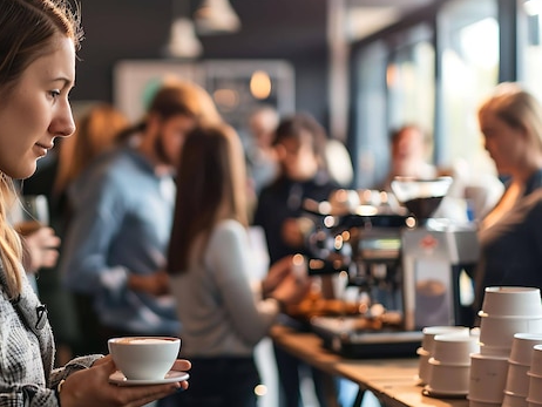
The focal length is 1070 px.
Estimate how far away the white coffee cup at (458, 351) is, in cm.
251.0
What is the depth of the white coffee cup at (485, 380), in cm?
228.7
